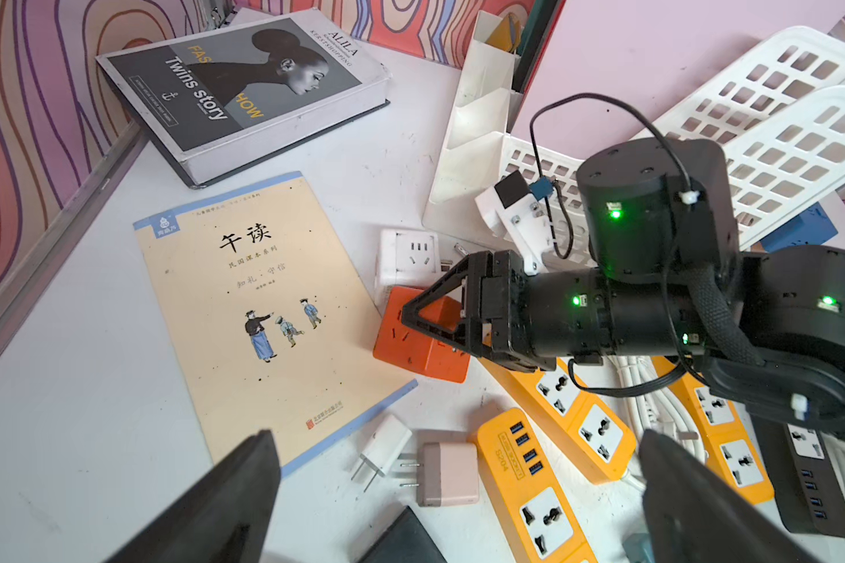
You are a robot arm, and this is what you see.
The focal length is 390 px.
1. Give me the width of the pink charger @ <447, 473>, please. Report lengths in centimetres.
4.8 centimetres.
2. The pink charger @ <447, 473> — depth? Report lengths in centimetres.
30.2 centimetres.
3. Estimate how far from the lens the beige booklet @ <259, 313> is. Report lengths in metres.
0.350 metres.
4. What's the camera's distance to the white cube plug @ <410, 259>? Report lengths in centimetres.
35.7 centimetres.
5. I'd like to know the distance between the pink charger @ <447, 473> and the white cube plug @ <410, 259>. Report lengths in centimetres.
16.9 centimetres.
